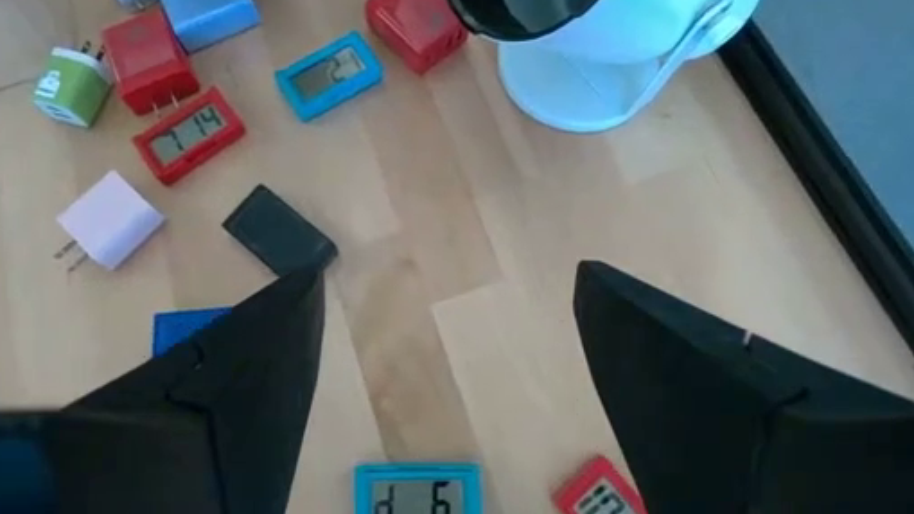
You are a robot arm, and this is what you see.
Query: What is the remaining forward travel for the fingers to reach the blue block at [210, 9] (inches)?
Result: 12.2 in.
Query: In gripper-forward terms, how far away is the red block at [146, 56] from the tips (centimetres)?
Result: 28.7 cm.
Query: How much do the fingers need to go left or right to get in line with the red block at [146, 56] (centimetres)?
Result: Left 17.6 cm.
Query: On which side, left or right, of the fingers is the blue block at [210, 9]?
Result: Left.
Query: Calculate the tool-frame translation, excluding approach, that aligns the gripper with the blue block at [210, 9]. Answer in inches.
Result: Left 5.5 in / up 1.3 in.
